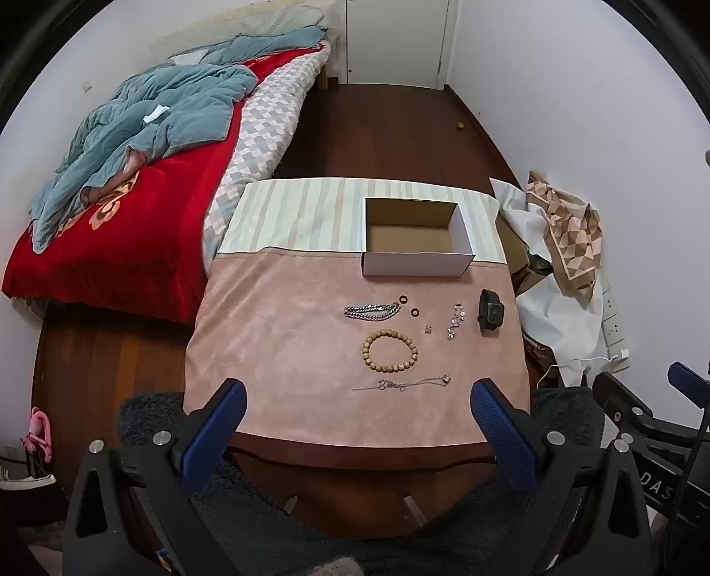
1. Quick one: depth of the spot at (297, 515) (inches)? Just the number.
24.9
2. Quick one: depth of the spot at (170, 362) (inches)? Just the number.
32.2
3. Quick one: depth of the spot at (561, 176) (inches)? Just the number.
31.9
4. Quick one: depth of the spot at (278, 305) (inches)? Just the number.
17.4
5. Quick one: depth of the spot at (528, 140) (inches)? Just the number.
38.3
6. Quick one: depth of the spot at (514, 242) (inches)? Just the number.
33.5
